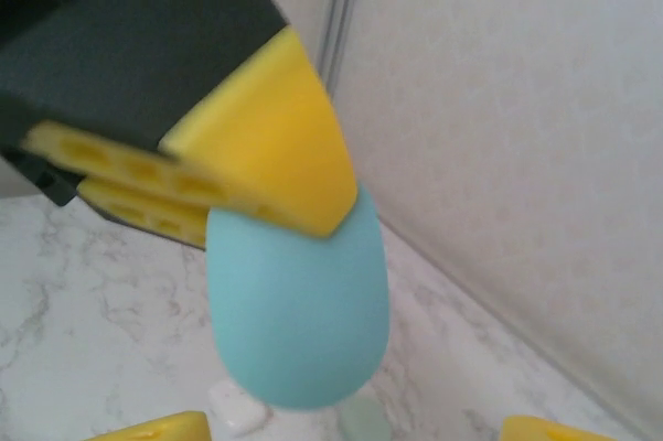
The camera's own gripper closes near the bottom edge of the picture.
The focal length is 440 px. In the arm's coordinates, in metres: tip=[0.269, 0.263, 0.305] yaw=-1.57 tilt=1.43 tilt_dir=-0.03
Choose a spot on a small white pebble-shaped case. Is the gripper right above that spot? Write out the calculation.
Small white pebble-shaped case: pixel (237, 407)
Spot straight below the gripper: below the image
Offset right in the image ~ -0.042 m
Offset up in the image ~ 0.195 m
Image right, in the arm's axes = (cos(yaw), sin(yaw)) = (cos(-1.57), sin(-1.57)) = (0.001, -1.000)
Image up, in the arm's axes = (-sin(yaw), cos(yaw)) = (1.000, 0.001)
Move = offset right * image right + offset up * image up = -0.042 * (0.001, -1.000) + 0.195 * (1.000, 0.001) = (0.195, 0.042) m
Goal = tip + move = (0.269, 0.263) + (0.195, 0.042) = (0.464, 0.305) m
Length of the move = sqrt(0.195**2 + 0.042**2) = 0.199 m
Lined up (within 0.02 m)? 0.199 >= 0.02, so no
